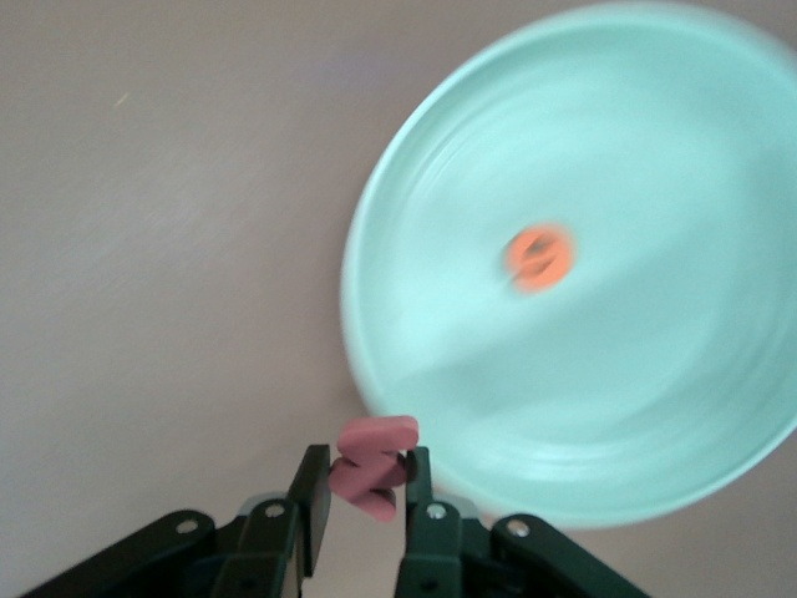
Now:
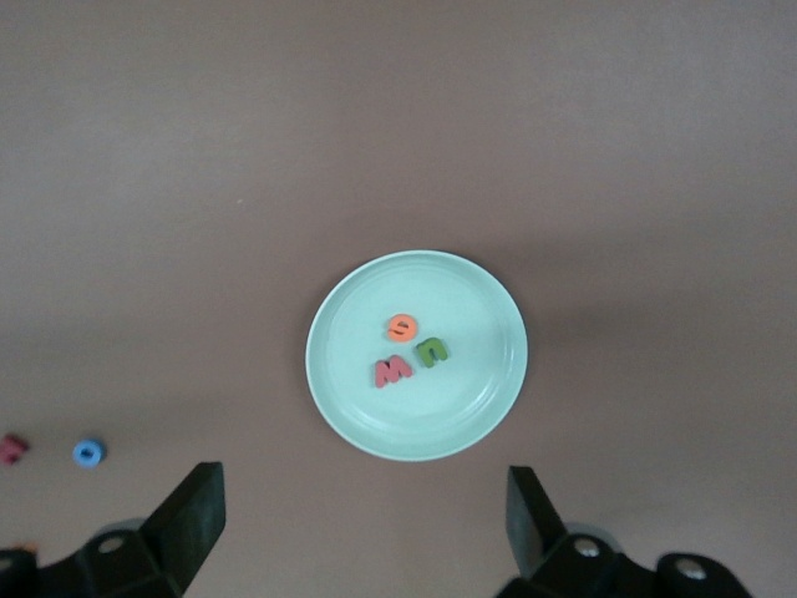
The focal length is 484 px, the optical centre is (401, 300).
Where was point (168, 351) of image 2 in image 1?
[120, 441]
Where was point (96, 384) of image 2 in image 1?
[26, 537]
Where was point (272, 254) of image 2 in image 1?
[228, 185]
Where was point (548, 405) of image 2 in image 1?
out of view
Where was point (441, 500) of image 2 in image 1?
[728, 563]
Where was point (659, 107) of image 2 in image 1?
out of view
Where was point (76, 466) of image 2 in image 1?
out of view
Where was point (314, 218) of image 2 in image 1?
[282, 76]
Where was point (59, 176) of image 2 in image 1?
out of view
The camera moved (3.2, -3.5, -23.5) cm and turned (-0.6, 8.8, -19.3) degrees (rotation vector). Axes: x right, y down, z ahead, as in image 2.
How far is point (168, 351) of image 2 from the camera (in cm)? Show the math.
Same point in image 1: (120, 441)
Lens distortion: small
Corrected for the turn = (120, 441) rotated by (0.6, -8.8, 19.3) degrees = (-24, 326)
Shift in x = -24 - 168 = -192 px
Pixels from centre = -24 - 401 = -425 px
Depth = (focal length · move right - pixels from centre · move ahead) / shift = (484 · 3.2 - (-425) · (-23.5)) / (-192) = (1548.8 - 9987.5) / (-192) = -8438.7 / (-192) = 44.0 cm
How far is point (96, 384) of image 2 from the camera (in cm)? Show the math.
Same point in image 1: (26, 537)
Lens distortion: small
Corrected for the turn = (26, 537) rotated by (0.6, -8.8, 19.3) degrees = (-178, 396)
Shift in x = -178 - 96 = -274 px
Pixels from centre = -178 - 401 = -579 px
Depth = (focal length · move right - pixels from centre · move ahead) / shift = (484 · 3.2 - (-579) · (-23.5)) / (-274) = (1548.8 - 13606.5) / (-274) = -12057.7 / (-274) = 44.0 cm
